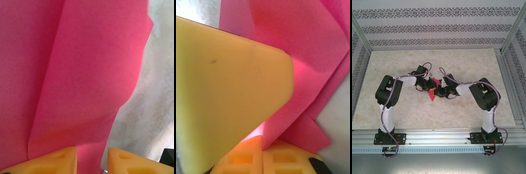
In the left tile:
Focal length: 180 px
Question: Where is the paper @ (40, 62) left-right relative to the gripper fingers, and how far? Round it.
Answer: That's 2 cm left.

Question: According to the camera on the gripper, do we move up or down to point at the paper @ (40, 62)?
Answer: Go up.

